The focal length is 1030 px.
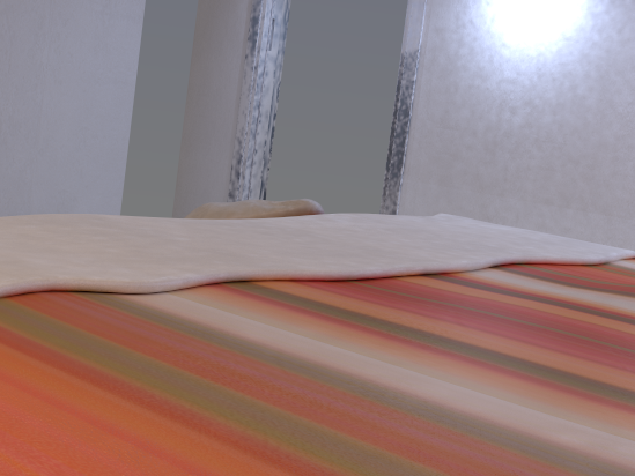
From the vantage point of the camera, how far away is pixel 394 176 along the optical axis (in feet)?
14.3

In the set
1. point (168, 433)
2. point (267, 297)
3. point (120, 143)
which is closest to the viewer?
point (168, 433)

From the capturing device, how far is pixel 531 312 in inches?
54.2

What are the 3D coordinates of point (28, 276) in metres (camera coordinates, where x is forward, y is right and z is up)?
(1.15, -0.32, -0.04)

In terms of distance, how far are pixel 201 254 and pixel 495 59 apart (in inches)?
112

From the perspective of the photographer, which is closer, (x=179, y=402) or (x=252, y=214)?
(x=179, y=402)

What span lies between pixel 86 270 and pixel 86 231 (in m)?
0.31

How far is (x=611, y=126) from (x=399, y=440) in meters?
3.15

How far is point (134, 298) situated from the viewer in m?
1.19

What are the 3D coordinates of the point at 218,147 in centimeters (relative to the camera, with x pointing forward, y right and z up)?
(510, -49, 45)

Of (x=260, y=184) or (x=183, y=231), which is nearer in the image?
(x=183, y=231)

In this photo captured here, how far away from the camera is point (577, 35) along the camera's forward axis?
12.5ft

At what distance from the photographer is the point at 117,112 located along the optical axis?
4.93 metres

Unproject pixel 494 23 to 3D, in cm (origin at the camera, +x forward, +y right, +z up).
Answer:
(404, 71, 86)

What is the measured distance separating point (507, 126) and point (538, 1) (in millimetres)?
501

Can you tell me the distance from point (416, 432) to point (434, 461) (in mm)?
56

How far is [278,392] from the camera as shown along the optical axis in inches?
34.7

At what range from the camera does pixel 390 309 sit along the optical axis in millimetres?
1294

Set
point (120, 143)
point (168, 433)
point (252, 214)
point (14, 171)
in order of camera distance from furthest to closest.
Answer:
point (120, 143)
point (14, 171)
point (252, 214)
point (168, 433)

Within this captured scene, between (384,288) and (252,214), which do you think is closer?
(384,288)

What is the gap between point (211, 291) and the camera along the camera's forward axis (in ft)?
4.20

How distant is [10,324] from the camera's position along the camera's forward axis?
1.03 meters

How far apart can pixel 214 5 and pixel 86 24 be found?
0.70 metres
